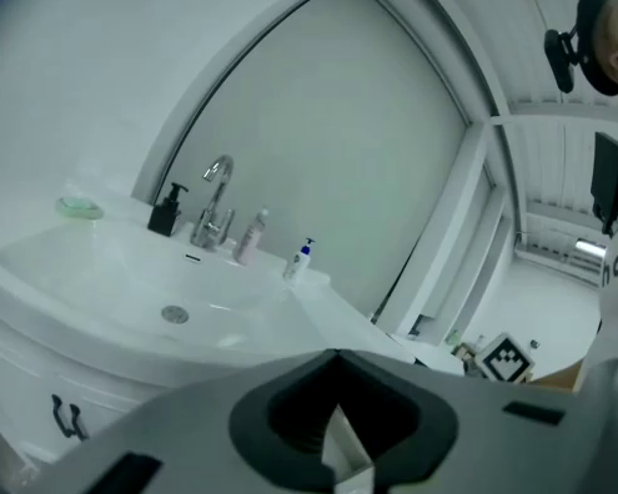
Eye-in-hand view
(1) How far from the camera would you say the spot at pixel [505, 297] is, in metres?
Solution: 2.110 m from the camera.
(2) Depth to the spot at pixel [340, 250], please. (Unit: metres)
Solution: Roughly 1.059 m from the viewpoint.
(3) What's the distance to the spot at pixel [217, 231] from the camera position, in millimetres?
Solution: About 514 mm.
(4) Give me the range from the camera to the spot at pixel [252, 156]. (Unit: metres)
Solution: The depth is 0.756 m.
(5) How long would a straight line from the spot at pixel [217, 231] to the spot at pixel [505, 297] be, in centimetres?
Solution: Just about 400.0 cm.
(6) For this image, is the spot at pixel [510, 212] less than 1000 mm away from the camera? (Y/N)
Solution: N
